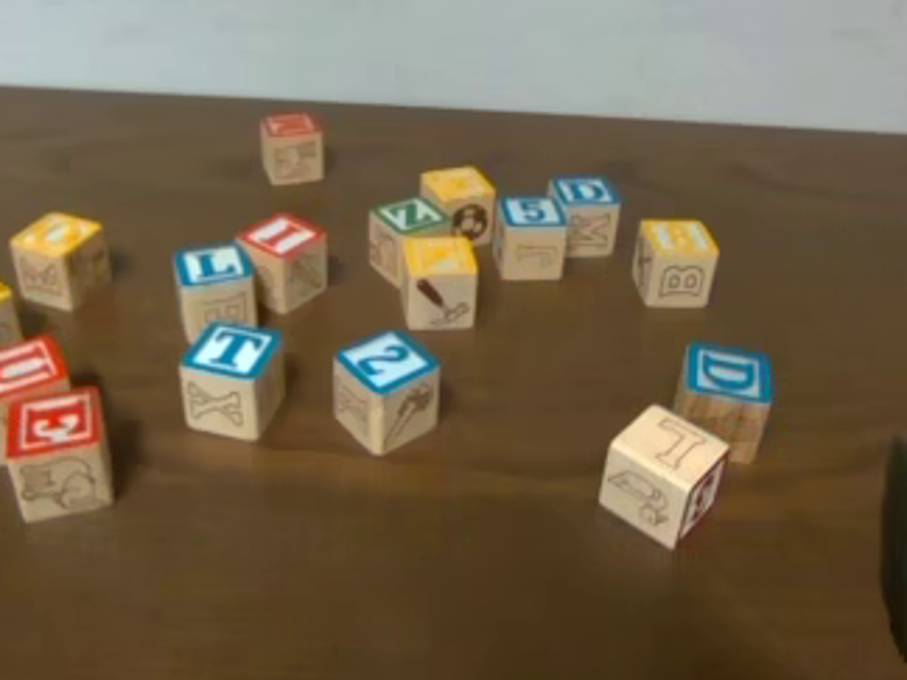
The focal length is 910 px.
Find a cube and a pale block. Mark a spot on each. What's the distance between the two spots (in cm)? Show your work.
Cube: pixel (233, 367), depth ≈ 33.2 cm
Pale block: pixel (57, 446), depth ≈ 29.6 cm
Difference across the image ≈ 5.5 cm
Depth difference = 33.2 − 29.6 = 3.6 cm
Total distance = √(difference across the image² + depth difference²) = √(5.5² + 3.6²) = 6.6 cm
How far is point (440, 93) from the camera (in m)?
0.620
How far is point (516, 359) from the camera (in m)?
0.391
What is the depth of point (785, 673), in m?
0.269
